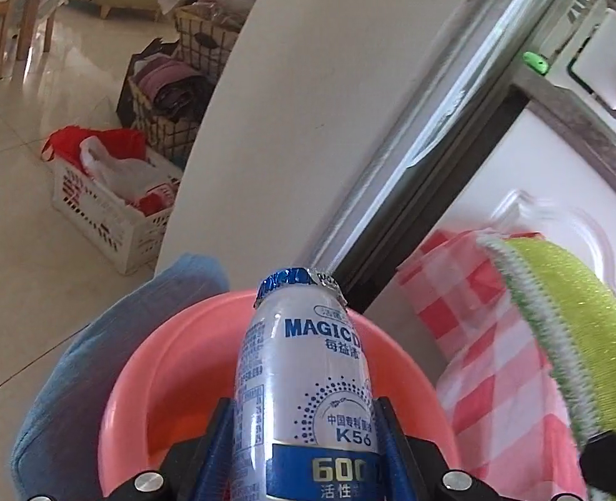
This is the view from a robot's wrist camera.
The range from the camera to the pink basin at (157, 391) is 6.6 inches.
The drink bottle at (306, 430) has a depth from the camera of 3.3 inches.
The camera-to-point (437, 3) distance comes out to 10.1 inches.
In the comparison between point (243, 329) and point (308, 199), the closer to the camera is point (243, 329).
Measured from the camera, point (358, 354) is 4.3 inches away.
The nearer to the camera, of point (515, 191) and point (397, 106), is point (397, 106).
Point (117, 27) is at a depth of 104.9 inches.
